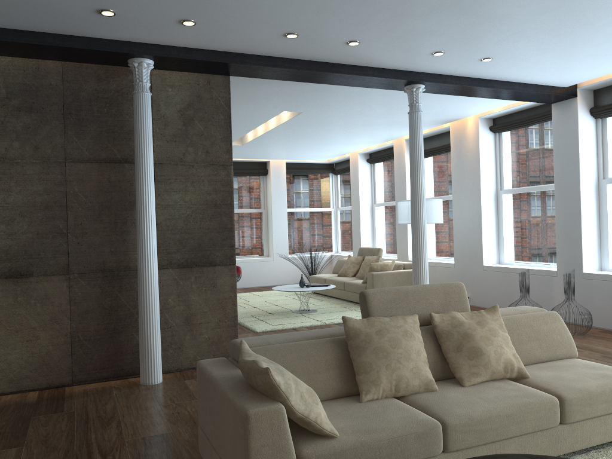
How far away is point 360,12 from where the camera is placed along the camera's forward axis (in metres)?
4.10

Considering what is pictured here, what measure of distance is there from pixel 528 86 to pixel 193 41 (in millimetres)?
4047

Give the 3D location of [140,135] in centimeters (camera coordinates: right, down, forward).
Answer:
(-147, -84, 471)

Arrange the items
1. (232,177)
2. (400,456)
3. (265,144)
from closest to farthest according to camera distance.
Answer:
1. (400,456)
2. (232,177)
3. (265,144)

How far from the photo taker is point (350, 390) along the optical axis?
297cm

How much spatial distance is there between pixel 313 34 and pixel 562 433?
137 inches

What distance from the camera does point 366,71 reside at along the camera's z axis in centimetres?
548

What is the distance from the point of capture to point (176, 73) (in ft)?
16.8

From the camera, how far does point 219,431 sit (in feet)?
8.57

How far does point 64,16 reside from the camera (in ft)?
13.1

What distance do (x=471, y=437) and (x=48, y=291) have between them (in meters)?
3.72

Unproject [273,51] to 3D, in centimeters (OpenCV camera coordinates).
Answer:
(-30, -165, 492)

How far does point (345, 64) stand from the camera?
5.38 meters

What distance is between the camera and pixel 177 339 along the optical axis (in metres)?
5.10

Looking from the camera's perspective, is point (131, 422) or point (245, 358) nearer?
point (245, 358)

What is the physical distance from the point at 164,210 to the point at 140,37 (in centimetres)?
155

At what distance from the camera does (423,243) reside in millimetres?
5878

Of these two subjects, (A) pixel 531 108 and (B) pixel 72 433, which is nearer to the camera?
(B) pixel 72 433

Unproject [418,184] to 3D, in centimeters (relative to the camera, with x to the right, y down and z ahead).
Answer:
(125, -50, 587)

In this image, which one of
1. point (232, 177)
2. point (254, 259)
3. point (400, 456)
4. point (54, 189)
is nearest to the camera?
point (400, 456)

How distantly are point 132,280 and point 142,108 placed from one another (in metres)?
1.58

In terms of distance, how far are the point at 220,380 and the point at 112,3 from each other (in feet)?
9.20

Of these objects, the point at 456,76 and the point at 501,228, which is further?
the point at 501,228
